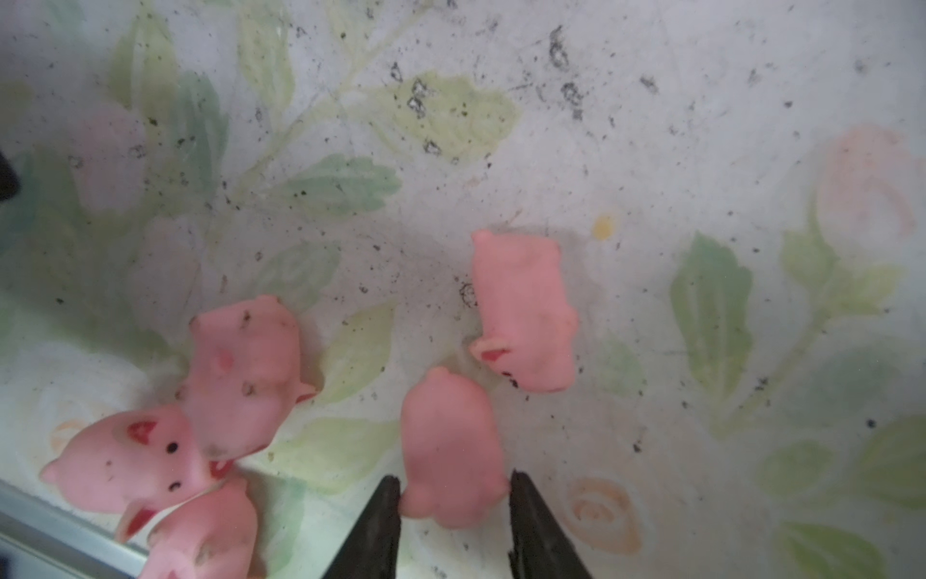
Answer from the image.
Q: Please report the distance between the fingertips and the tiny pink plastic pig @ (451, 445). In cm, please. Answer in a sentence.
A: The separation between the fingertips and the tiny pink plastic pig @ (451, 445) measures 1.3 cm.
